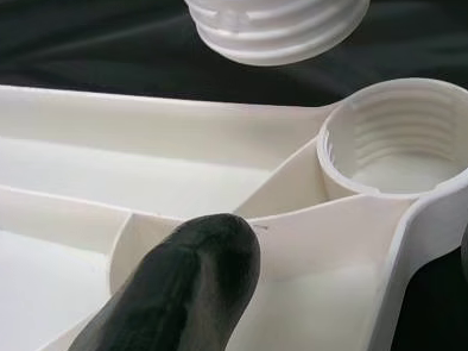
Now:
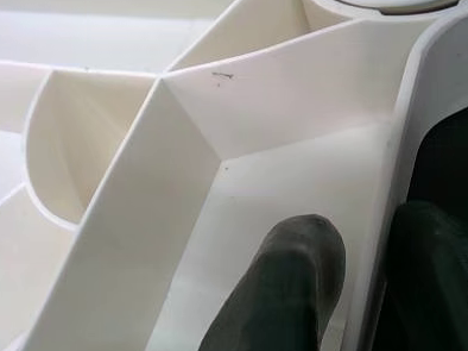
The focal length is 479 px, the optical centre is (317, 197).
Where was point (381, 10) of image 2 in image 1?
[379, 188]
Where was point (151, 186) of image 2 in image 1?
hidden
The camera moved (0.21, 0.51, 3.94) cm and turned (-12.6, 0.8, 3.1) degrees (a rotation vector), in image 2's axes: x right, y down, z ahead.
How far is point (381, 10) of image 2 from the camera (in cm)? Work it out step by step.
Match in image 1: (379, 188)
Lens distortion: small
Corrected for the turn = (379, 188) rotated by (12.6, -0.8, -3.1) degrees = (370, 77)
Parallax in y = 77 - 10 = 67 px
Pixels from centre = 77 - 197 = -120 px
Depth = (focal length · move down - pixels from centre · move ahead) / parallax = (479 · 0.51 - (-120) · 3.94) / 67 = (244.29 - (-472.8)) / 67 = 717.09 / 67 = 10.7 cm
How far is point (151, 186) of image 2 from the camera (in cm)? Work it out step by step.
Match in image 1: hidden, so can't triangulate
Depth ≈ 13.3 cm
